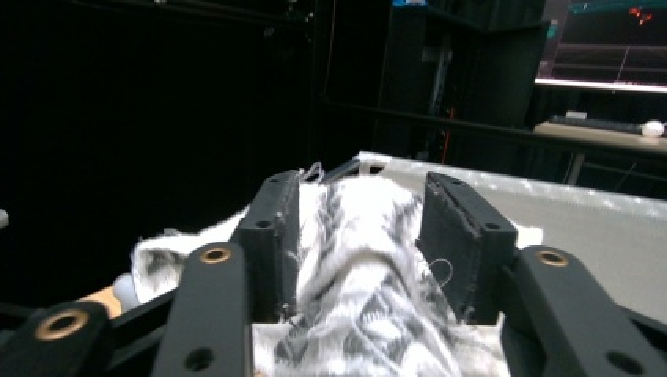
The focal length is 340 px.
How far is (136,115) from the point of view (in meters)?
1.017

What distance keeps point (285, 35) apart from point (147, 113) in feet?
2.050

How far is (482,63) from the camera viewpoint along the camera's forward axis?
1.677m

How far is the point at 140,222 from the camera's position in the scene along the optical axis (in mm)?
1110

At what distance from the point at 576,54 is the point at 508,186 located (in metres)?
1.373

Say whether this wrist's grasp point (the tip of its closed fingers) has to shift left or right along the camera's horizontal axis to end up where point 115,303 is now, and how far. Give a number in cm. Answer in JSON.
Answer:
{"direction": "left", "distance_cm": 26.5}

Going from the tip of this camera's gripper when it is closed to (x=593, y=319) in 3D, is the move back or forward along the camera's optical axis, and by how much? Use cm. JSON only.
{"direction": "back", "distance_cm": 5.9}

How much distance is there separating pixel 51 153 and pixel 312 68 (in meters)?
0.961

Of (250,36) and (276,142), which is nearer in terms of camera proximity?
(250,36)

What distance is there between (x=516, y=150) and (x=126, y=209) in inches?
60.23

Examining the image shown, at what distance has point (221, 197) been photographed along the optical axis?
4.387 ft

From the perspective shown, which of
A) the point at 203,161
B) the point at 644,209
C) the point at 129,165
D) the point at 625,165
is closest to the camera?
the point at 644,209

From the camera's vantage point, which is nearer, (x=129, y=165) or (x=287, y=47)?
(x=129, y=165)

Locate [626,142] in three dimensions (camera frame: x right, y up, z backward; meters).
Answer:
(0.888, 0.140, -1.024)

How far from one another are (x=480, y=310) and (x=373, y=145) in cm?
148.6

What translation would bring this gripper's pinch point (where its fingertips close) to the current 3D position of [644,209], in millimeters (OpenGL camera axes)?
(223, -9, -140)

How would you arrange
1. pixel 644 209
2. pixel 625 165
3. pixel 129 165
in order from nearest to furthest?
1. pixel 644 209
2. pixel 129 165
3. pixel 625 165

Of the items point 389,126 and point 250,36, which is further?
point 389,126

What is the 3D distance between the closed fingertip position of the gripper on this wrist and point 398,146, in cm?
155.5

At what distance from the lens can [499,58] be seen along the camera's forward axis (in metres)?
1.526

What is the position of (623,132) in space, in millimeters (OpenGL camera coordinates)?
(983, 188, -1146)

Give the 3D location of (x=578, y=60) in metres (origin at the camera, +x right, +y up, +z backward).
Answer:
(0.938, 0.490, -1.296)

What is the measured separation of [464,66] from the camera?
184.0 cm

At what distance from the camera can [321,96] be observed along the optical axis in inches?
59.87

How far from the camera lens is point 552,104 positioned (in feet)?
4.744

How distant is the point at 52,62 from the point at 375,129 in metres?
1.111

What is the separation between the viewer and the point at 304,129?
156.4cm
